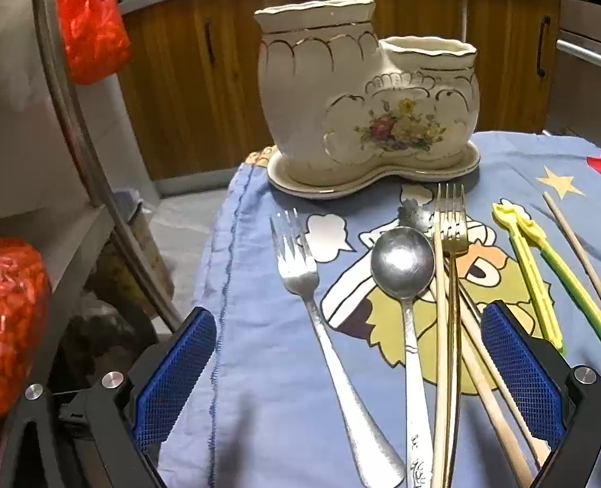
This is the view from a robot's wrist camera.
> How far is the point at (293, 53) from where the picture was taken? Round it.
~18 centimetres
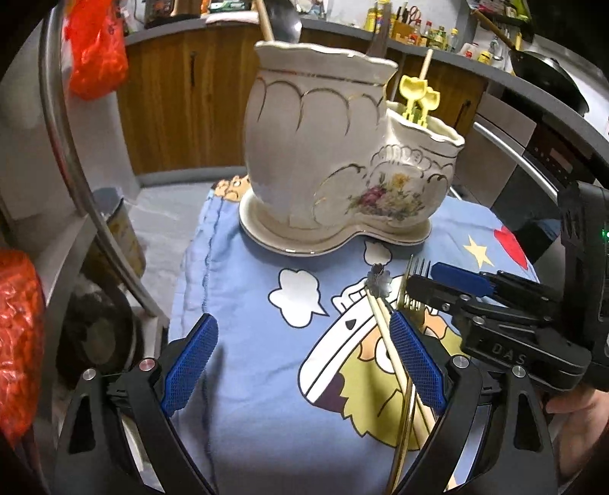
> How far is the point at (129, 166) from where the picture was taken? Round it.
~83 centimetres
